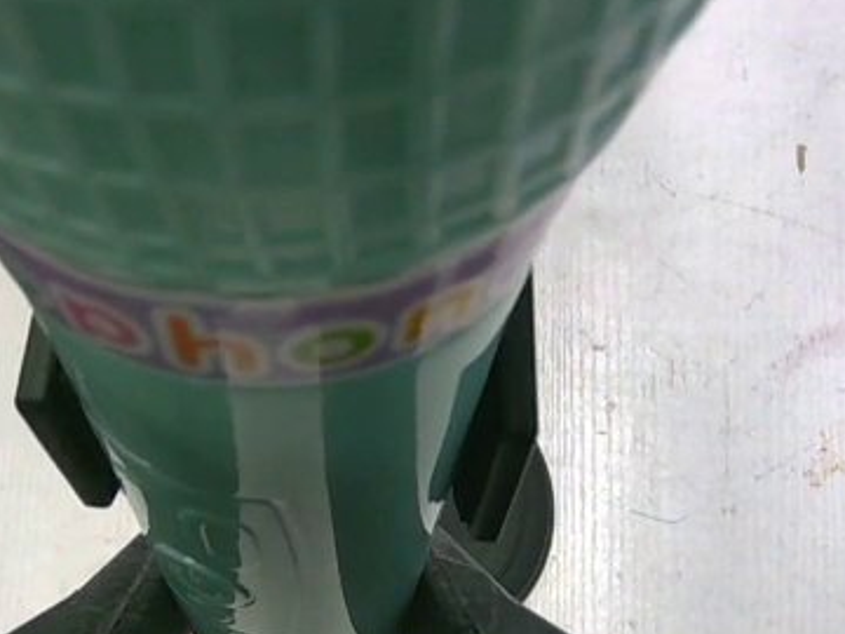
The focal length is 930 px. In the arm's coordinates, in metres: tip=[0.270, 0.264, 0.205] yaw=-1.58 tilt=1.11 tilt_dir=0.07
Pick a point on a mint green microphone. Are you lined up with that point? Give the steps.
Mint green microphone: at (264, 123)
Where the gripper would land if lowered vertically: (296, 547)
Error right in the picture ~ 0.016 m (measured in the arm's xy plane; from this camera angle, the point appears left of the landing spot)
Error up in the picture ~ 0.009 m
Picture right, in the arm's axes = (cos(yaw), sin(yaw)) = (cos(-1.58), sin(-1.58)) = (-0.009, -1.000)
Picture up, in the arm's axes = (-sin(yaw), cos(yaw)) = (1.000, -0.009)
Move = error right * picture right + error up * picture up = 0.016 * (-0.009, -1.000) + 0.009 * (1.000, -0.009) = (0.009, -0.016) m
Goal = tip + move = (0.270, 0.264) + (0.009, -0.016) = (0.279, 0.248) m
Distance to move = sqrt(0.009**2 + (-0.016)**2) = 0.018 m
Lined up (within 0.02 m)? 0.018 < 0.02, so yes
